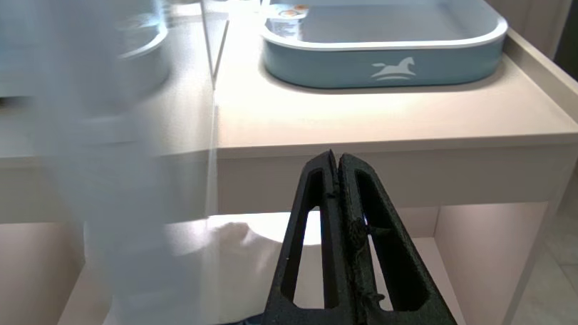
Q1. Camera distance of the blue-and-white tray @ (x=383, y=68) (millimetres)?
A1. Around 597 mm

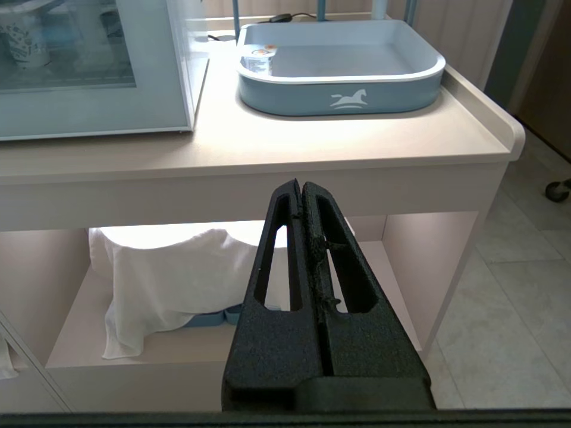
Q2. Camera distance of the cup @ (x=257, y=60) (millimetres)?
A2. Around 634 mm

